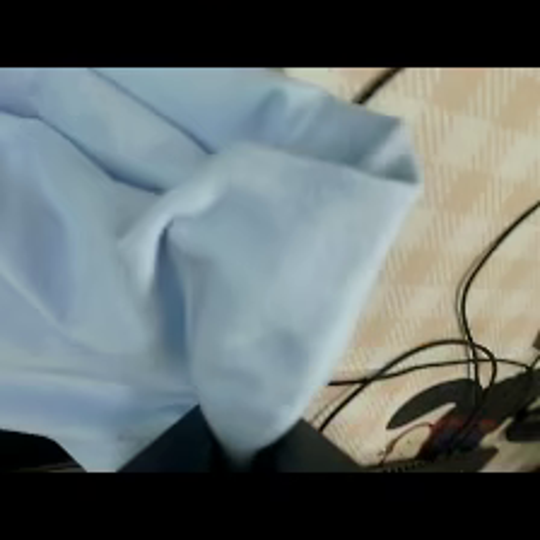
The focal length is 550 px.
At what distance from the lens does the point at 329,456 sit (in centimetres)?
14.3
